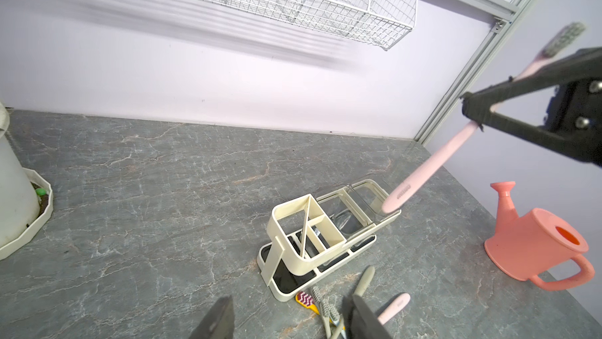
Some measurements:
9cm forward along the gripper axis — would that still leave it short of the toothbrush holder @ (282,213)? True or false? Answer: True.
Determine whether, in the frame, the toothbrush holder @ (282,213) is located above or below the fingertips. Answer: Above.
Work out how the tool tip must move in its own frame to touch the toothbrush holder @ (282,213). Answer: 0.3cm to the left, 8.7cm down and 19.5cm forward.
